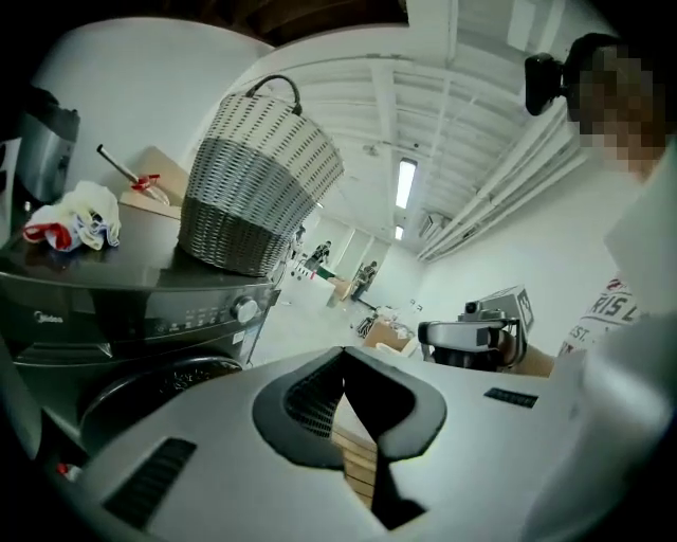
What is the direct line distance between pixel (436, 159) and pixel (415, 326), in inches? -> 105.6in.
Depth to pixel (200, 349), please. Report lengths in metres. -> 0.264m.
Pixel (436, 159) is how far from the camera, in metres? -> 1.512m.
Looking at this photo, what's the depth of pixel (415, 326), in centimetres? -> 272.2cm.
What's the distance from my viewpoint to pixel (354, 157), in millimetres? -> 2323mm.
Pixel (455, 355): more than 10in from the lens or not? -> Nope.
